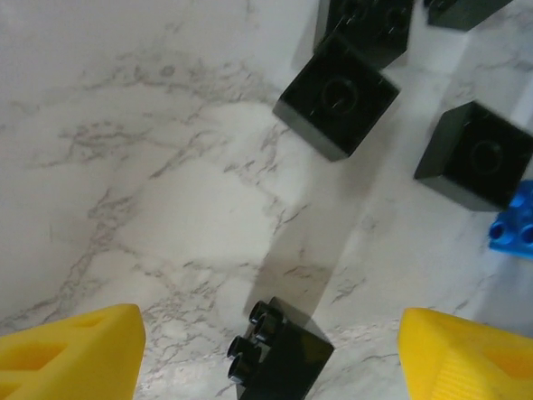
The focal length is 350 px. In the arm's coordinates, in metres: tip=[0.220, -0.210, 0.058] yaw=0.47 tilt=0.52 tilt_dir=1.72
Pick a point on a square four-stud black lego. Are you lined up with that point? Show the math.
Square four-stud black lego: at (280, 358)
Spot straight below the gripper: (250, 284)
Gap right in the picture ~ 0.006 m
Gap up in the picture ~ -0.017 m
Picture right, in the arm's axes = (cos(yaw), sin(yaw)) = (cos(0.47), sin(0.47)) = (0.892, 0.453)
Picture up, in the arm's axes = (-sin(yaw), cos(yaw)) = (-0.453, 0.892)
Move = gap right * picture right + gap up * picture up = 0.006 * (0.892, 0.453) + (-0.017) * (-0.453, 0.892) = (0.013, -0.012) m
Target = tip + move = (0.220, -0.210) + (0.013, -0.012) = (0.233, -0.222) m
Length of the move = sqrt(0.013**2 + (-0.012)**2) = 0.018 m
Lined up (within 0.02 m)? 0.018 < 0.02, so yes
